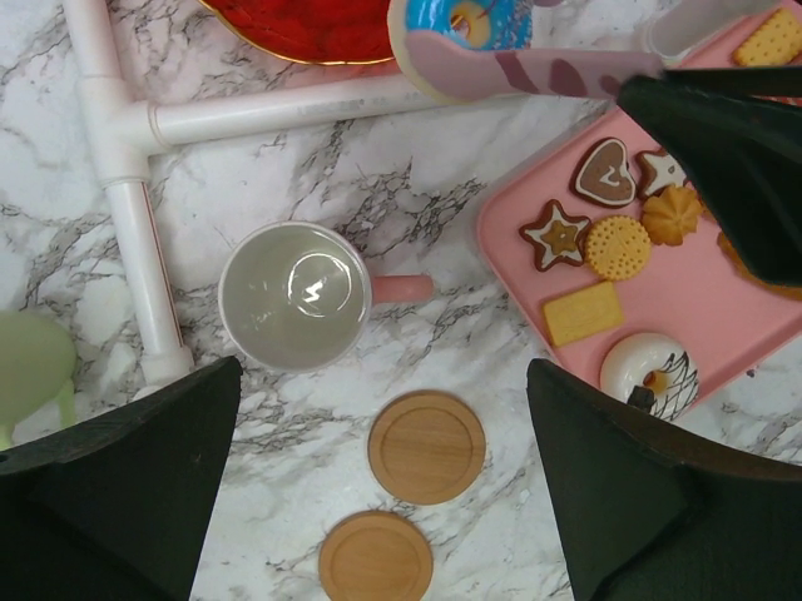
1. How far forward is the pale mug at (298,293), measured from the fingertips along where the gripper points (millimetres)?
152
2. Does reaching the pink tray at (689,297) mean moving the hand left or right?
right
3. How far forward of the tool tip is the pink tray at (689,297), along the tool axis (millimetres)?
163
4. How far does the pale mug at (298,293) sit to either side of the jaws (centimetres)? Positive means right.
-6.9
